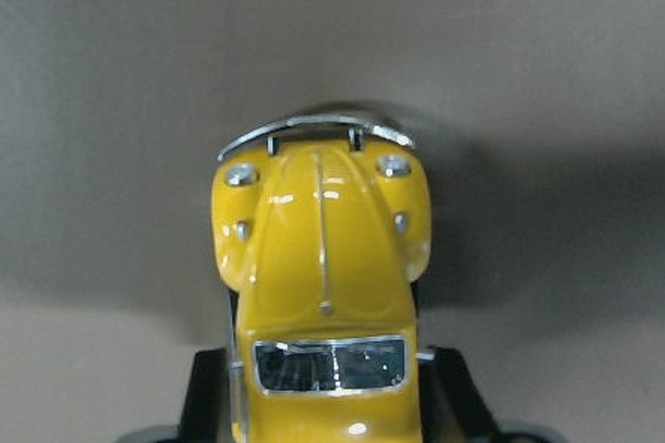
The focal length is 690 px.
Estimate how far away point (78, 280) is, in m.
0.18
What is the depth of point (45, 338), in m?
0.18
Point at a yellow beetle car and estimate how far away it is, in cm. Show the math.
Pixel: (324, 279)
Opposite edges: (232, 309), (417, 309)
Size in the image = 417 - 232 = 185 px
Actual size ≈ 3.6 cm
Depth = focal length * actual size / size in the image = 690 * 3.6 / 185 = 13.4 cm
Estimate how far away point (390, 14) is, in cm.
15.9
